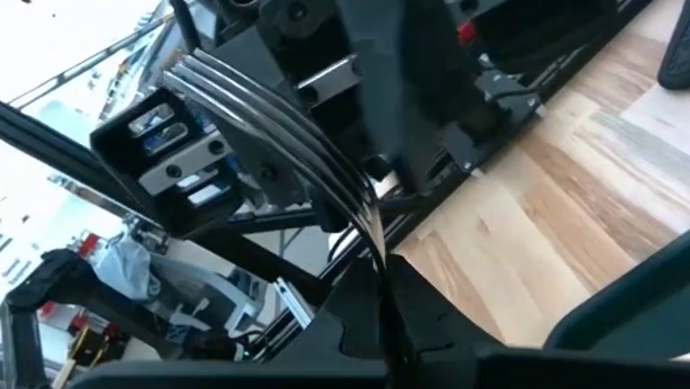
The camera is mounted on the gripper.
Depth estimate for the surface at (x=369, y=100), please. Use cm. around 14.3cm
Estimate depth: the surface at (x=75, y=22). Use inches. around 133.9in
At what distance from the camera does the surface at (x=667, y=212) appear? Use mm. around 385mm
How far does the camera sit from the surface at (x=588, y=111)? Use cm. around 53.6cm
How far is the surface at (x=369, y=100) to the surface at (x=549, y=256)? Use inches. around 15.6in
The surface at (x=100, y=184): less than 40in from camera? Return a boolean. true
